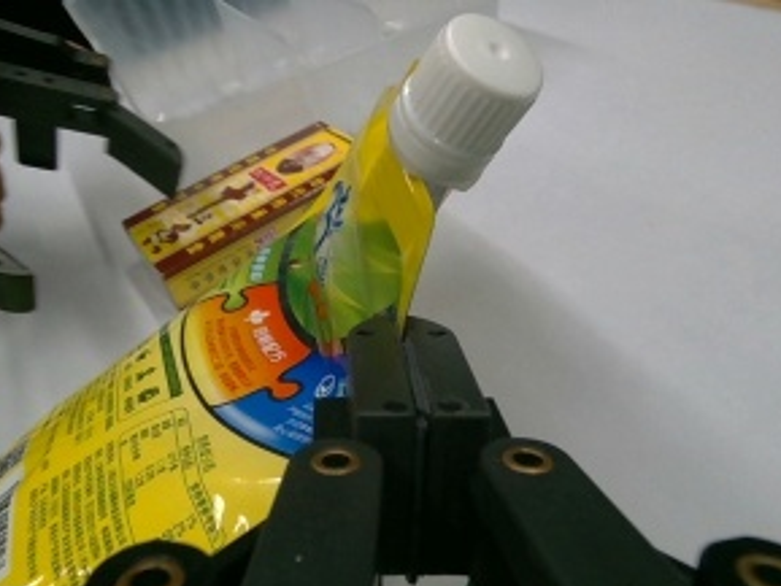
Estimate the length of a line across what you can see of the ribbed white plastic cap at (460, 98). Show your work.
True span ≈ 2.0 cm
Opposite edges: (414, 65), (508, 134)
Span in pixels = √((508 - 414)² + (134 - 65)²) = 117 px
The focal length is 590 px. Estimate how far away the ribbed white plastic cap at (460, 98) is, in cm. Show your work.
Distance = focal length · true span / span in pixels = 590 · 2.0 / 117 = 10.1 cm
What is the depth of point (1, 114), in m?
0.233
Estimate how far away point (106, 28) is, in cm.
33.8
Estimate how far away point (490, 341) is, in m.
0.220
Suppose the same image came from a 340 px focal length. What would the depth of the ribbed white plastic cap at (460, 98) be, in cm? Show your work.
Distance = focal length · true span / span in pixels = 340 · 2.0 / 117 = 5.8 cm
